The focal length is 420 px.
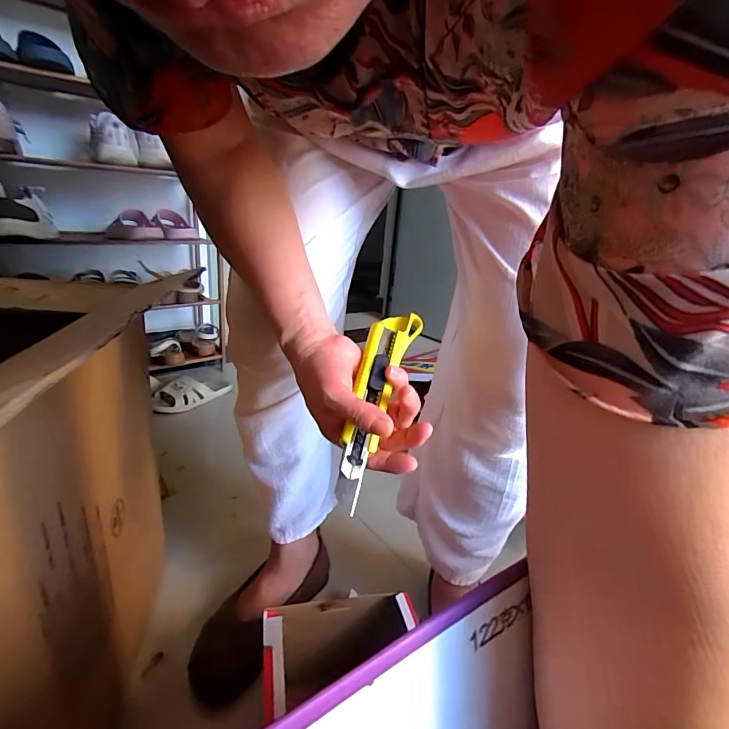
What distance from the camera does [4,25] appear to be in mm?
913

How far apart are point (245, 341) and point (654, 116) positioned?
0.386 m

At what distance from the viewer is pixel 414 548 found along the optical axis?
74.3 centimetres

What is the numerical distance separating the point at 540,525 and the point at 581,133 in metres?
0.141

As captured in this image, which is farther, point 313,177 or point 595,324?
point 313,177

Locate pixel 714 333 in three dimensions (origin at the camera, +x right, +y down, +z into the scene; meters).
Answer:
(0.086, -0.008, 0.103)

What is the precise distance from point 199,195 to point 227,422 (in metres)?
1.046

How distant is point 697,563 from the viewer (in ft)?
0.401

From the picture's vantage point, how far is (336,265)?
0.440 metres

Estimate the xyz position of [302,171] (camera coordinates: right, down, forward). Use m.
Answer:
(-0.061, -0.189, 0.410)

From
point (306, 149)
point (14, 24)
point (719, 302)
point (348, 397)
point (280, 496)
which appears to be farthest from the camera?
point (14, 24)

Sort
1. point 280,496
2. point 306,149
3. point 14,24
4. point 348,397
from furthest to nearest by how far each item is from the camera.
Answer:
1. point 14,24
2. point 280,496
3. point 306,149
4. point 348,397

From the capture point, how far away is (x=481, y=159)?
372 millimetres

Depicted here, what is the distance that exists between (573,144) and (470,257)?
275 millimetres

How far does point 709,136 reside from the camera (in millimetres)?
95

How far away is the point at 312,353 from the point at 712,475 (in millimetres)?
266

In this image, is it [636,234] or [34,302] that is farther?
[34,302]

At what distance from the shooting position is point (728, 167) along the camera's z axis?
95 millimetres

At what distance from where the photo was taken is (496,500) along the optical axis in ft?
1.443

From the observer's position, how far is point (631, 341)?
4.49 inches

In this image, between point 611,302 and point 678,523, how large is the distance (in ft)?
0.220

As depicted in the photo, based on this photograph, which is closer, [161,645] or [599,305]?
[599,305]

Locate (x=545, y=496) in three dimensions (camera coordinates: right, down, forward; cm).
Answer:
(7.0, 5.1, 16.3)
